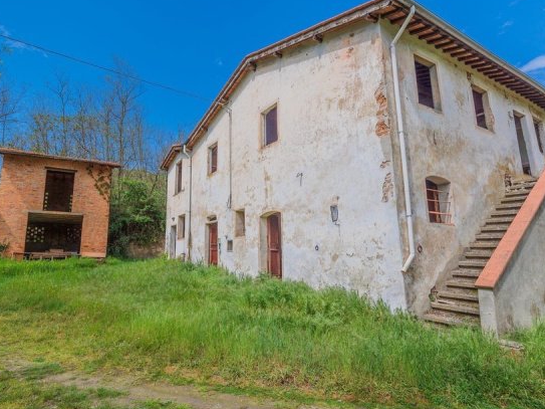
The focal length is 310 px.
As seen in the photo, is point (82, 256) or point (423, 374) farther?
point (82, 256)

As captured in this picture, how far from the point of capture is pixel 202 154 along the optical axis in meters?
14.1

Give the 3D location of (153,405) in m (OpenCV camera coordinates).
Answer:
(-1.13, 1.88, 2.85)

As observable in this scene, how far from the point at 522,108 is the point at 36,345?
46.3 ft

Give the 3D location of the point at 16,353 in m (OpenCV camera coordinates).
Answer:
(-3.64, 2.10, 4.11)

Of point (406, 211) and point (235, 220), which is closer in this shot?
point (406, 211)

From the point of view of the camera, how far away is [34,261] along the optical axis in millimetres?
12327

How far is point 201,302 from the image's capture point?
6709 millimetres

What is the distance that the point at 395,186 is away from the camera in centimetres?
637

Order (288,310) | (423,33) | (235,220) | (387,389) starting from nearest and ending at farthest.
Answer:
(387,389) < (288,310) < (423,33) < (235,220)

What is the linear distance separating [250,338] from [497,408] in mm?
2783

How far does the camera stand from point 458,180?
7656 mm

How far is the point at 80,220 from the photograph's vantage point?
16.2 metres

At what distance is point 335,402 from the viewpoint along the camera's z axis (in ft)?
10.8

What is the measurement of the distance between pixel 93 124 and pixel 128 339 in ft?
74.5

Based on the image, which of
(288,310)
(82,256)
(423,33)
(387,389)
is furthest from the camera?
(82,256)

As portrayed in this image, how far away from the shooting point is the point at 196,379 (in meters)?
3.65

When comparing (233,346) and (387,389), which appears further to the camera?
(233,346)

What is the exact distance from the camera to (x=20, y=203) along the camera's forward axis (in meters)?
13.6

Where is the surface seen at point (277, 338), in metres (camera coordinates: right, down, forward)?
(0.04, 1.91, 4.55)

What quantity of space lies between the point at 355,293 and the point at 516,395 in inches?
120

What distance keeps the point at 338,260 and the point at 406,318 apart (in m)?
1.78

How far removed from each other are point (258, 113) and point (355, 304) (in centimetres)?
658
